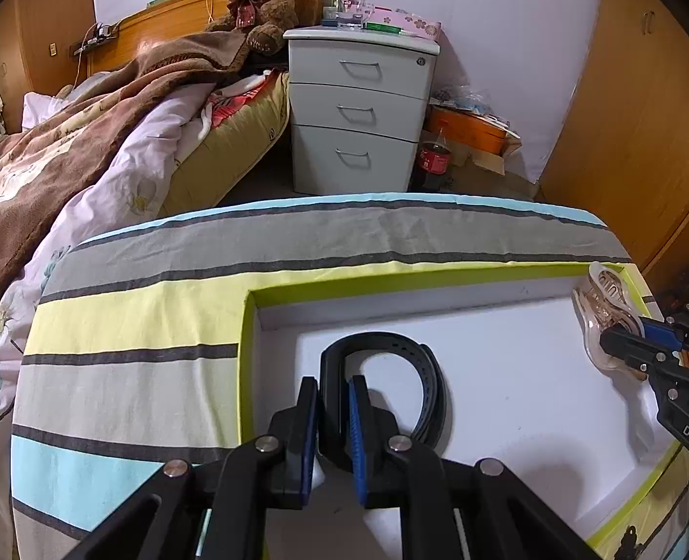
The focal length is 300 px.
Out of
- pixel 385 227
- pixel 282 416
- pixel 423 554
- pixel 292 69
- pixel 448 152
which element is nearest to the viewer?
pixel 423 554

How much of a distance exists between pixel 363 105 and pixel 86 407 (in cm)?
86.9

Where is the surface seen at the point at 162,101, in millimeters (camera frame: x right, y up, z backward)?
(-364, 380, -452)

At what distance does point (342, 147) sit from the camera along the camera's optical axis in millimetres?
862

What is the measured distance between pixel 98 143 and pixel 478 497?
0.751m

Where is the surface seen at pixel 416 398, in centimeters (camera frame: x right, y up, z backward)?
(3.4, -5.4, -12.8)

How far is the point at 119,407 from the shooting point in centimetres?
11.0

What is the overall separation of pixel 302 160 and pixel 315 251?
844 millimetres

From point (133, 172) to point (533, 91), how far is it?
1.357m

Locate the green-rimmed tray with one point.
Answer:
(244,362)

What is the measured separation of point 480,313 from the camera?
0.528 feet

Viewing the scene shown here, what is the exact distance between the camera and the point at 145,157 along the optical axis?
37.1cm

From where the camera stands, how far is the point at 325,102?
2.465 ft

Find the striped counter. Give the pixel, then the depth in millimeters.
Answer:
[141, 323], 141 millimeters

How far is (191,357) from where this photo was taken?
13.3 cm

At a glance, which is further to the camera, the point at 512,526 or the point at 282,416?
the point at 282,416

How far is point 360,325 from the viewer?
0.488 ft

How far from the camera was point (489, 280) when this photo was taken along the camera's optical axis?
14.9 centimetres

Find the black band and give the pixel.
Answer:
[426,391]

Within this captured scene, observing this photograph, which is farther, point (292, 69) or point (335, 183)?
point (335, 183)
